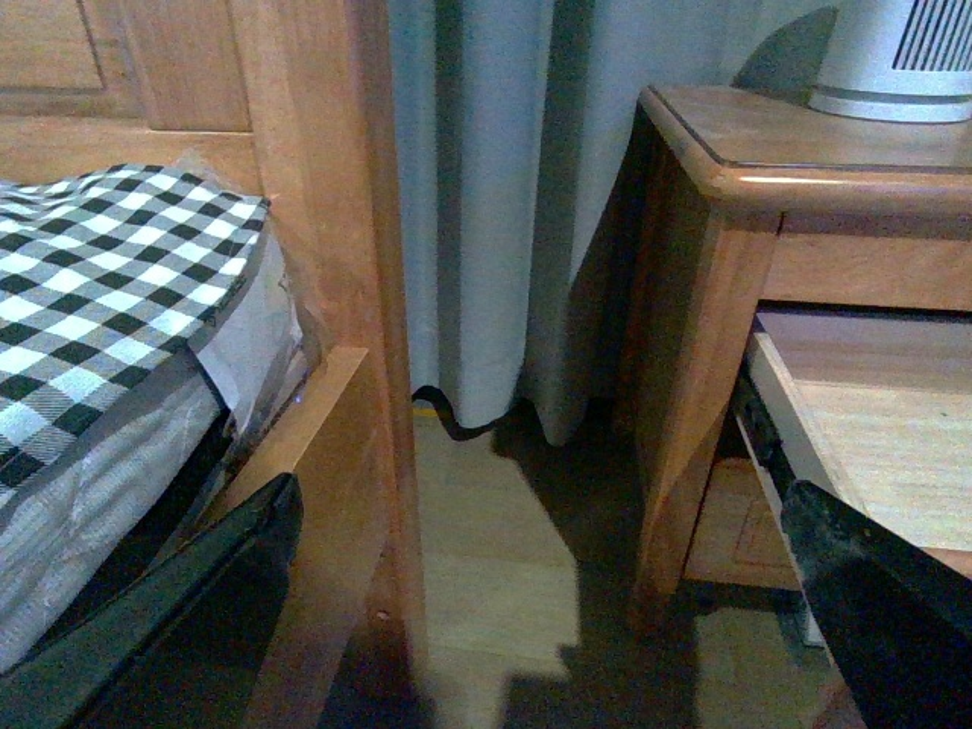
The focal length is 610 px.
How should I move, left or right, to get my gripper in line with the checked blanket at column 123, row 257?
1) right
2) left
2) left

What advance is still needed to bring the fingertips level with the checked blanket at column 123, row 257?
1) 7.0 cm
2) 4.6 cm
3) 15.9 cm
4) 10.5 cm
3) 15.9 cm

